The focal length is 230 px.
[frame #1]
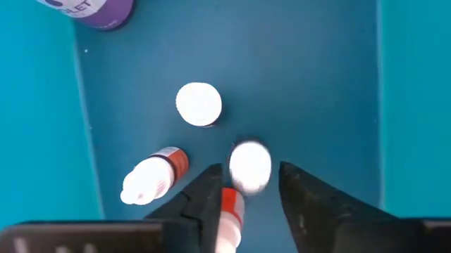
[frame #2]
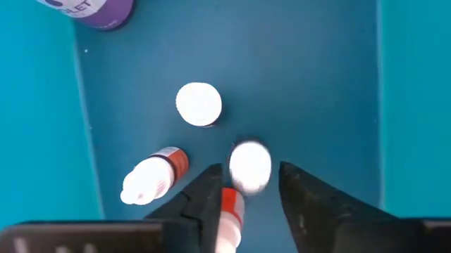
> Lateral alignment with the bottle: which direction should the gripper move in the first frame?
left
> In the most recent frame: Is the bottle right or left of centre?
left
